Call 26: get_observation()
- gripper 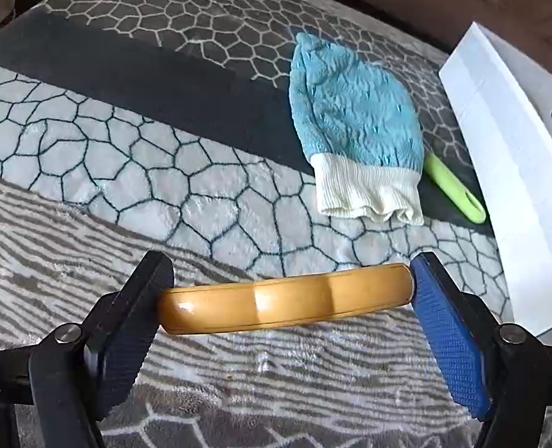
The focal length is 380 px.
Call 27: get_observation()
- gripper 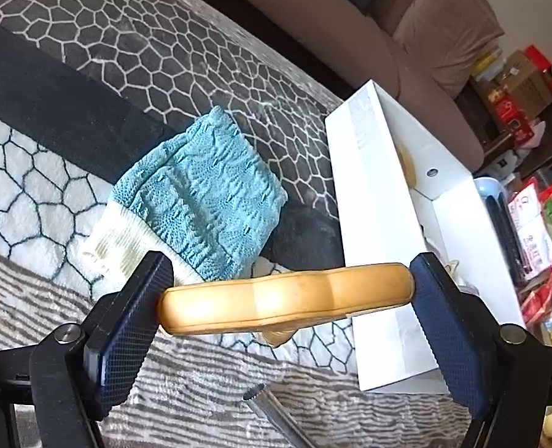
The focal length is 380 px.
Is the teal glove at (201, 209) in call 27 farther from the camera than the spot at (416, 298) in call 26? yes
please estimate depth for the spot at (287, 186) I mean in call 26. approx. 0.273m
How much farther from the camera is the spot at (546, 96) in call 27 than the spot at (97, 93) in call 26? 1.604m
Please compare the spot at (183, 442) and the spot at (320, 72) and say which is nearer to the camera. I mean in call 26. the spot at (183, 442)
